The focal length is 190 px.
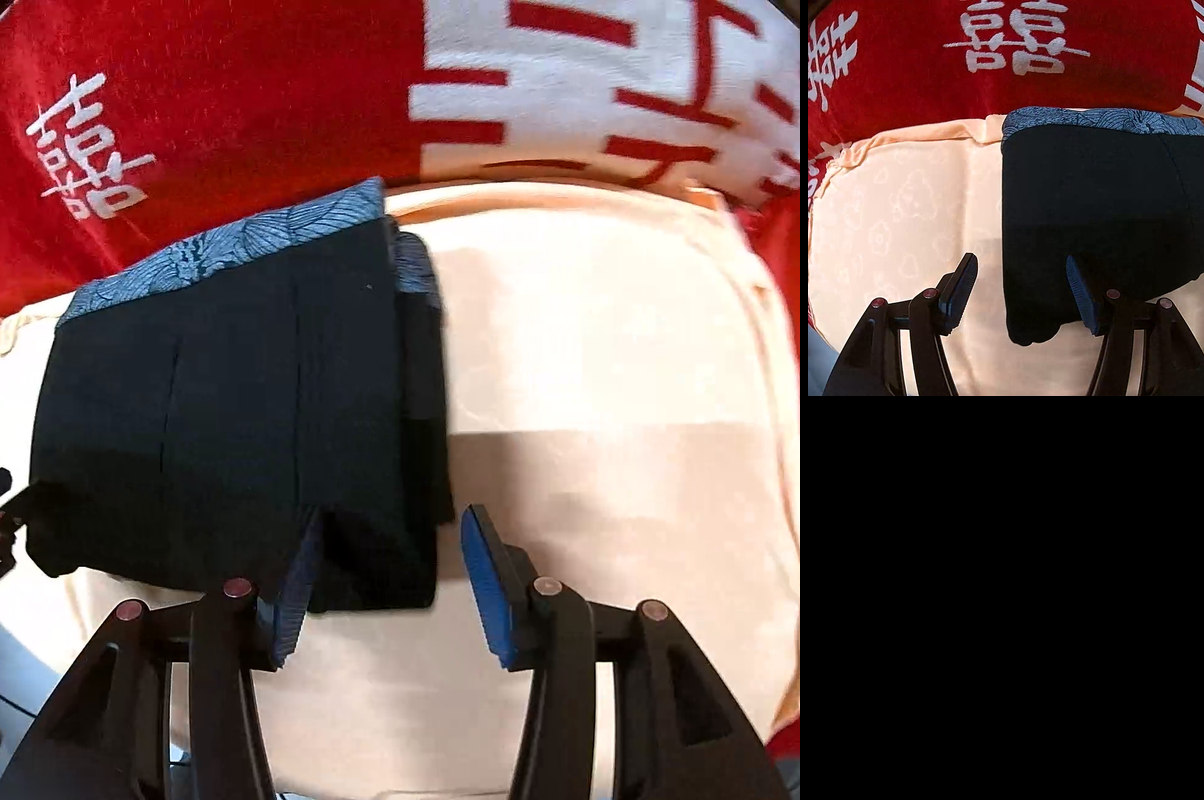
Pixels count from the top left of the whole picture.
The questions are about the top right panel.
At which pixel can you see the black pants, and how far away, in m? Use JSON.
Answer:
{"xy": [1111, 207], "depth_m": 0.127}

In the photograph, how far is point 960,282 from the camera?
84 mm

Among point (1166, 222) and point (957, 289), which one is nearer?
point (957, 289)

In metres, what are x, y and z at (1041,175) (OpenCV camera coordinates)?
(0.028, -0.018, 0.147)

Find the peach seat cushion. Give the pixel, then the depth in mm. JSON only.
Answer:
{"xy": [898, 213], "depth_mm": 249}

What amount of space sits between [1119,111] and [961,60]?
211 millimetres

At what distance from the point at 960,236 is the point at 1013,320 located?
14.2cm

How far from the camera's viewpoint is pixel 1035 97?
24.6 centimetres

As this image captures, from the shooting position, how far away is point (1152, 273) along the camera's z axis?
0.343 ft

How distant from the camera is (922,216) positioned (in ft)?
0.81

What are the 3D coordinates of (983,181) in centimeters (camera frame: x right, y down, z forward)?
(-3.2, -2.3, 26.3)

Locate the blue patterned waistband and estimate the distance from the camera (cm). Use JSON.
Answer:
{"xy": [1105, 120], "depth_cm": 15.5}

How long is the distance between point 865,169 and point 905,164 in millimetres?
107

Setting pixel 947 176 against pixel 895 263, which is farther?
pixel 947 176

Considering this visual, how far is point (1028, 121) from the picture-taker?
166mm

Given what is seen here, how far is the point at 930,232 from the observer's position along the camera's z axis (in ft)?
0.78

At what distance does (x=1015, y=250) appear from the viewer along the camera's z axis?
13.6cm

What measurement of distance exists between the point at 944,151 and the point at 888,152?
0.12 m

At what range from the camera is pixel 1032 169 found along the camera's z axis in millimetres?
150

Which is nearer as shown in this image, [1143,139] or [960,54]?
[1143,139]
